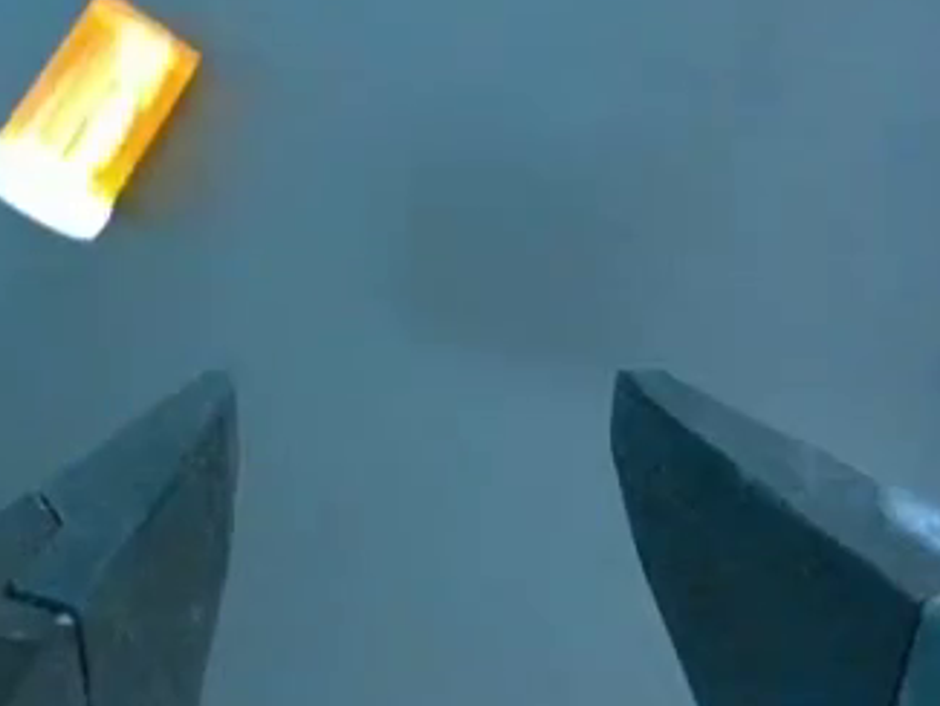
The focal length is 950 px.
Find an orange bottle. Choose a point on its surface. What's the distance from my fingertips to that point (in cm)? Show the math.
Where the fingertips would meet: pixel (452, 426), depth ≈ 10.9 cm
Orange bottle: pixel (91, 111), depth ≈ 30.3 cm
Ahead = object depth - fingertip depth = 30.3 - 10.9 = 19.4 cm
Right of the fingertips ≈ -9.7 cm
Down from the fingertips ≈ -6.8 cm
Distance = √(ahead² + right² + down²) = √(19.4² + (-9.7)² + (-6.8)²) = 22.7 cm
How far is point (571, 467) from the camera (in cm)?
31.2
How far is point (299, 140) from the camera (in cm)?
32.2
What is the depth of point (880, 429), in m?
0.293
